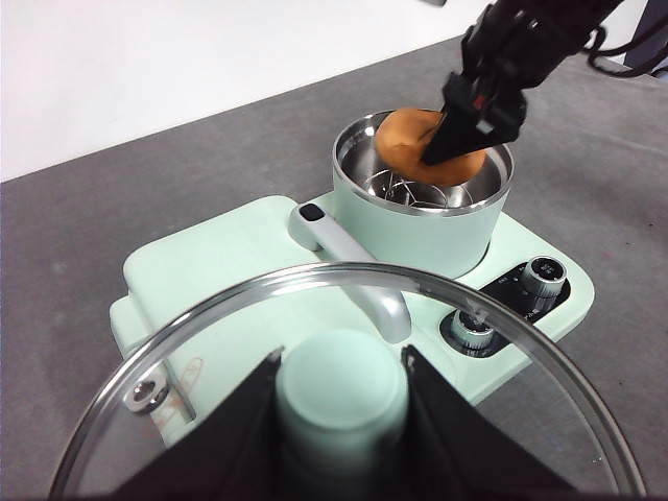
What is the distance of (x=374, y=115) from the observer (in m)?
0.458

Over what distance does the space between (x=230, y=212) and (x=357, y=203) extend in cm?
13.1

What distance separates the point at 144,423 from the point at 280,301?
0.405 ft

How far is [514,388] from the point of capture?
413mm

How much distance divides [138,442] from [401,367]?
259 mm

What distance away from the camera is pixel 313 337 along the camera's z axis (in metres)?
0.115

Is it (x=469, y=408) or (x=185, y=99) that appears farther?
(x=185, y=99)

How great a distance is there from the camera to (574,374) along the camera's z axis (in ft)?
0.495

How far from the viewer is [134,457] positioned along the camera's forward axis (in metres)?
0.291

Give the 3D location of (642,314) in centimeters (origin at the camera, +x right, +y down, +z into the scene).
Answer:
(29.7, 6.3, 47.2)

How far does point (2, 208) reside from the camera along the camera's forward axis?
57.8cm

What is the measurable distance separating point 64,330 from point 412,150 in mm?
366

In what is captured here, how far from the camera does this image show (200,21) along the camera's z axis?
0.644m

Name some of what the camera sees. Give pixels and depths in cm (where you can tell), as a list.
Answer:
- chrome handle (384, 308): 33.4 cm
- glass lid (210, 346)
- appliance (210, 262): 40.0 cm
- steamer (423, 204)
- potato (402, 141): 40.4 cm

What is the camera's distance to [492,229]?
0.418 m

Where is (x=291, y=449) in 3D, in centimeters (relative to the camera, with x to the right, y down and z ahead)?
(-1.0, 4.1, 9.9)

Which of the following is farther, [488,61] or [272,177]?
[272,177]
